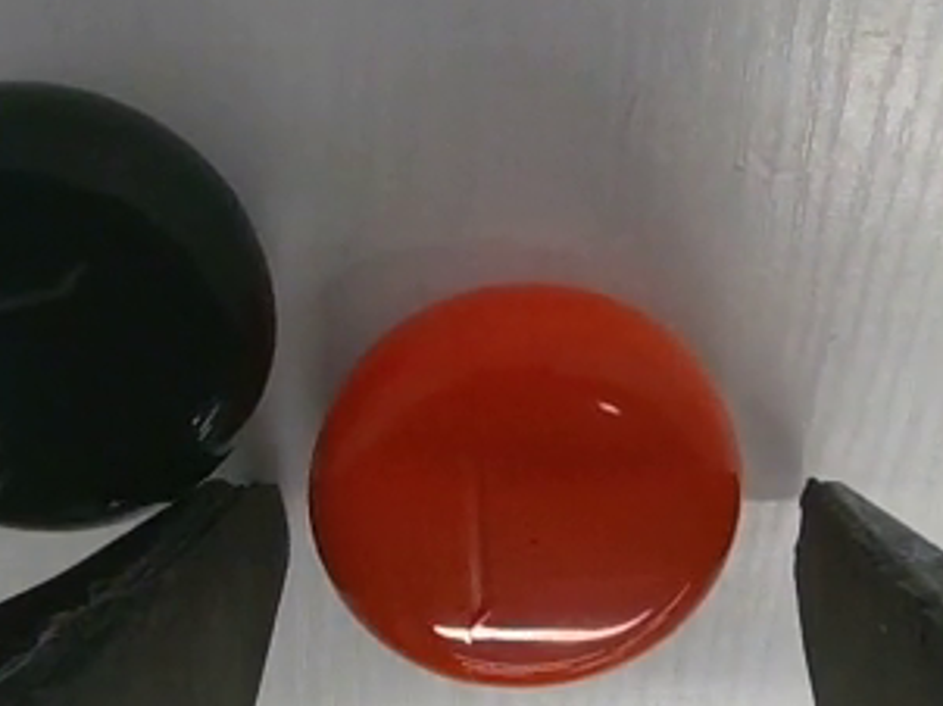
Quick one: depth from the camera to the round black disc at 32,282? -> 12.0 cm
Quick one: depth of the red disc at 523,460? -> 12.9 cm
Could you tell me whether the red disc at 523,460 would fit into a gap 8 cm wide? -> Yes
